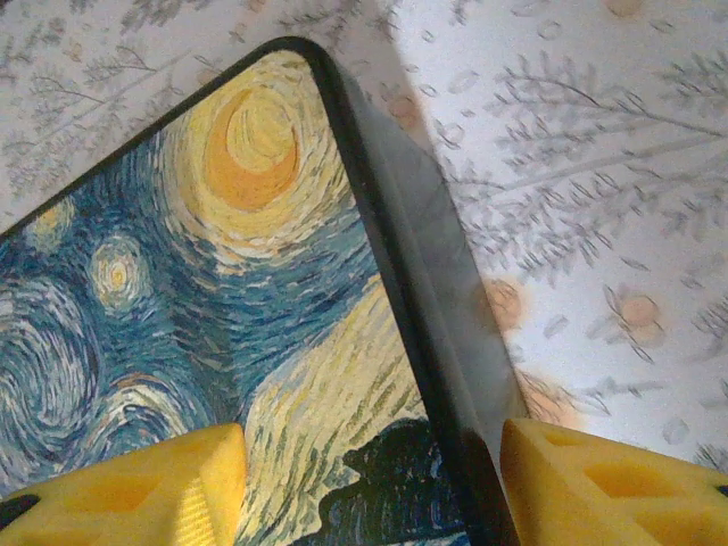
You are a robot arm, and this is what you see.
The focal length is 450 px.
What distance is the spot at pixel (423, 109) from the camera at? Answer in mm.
168

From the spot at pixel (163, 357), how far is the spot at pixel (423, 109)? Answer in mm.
125

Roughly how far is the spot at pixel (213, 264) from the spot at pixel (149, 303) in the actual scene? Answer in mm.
22

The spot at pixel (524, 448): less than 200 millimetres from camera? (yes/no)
Yes.

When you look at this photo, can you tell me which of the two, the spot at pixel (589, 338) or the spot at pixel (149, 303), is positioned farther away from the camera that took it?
spot at pixel (589, 338)

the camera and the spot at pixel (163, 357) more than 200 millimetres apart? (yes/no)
No.

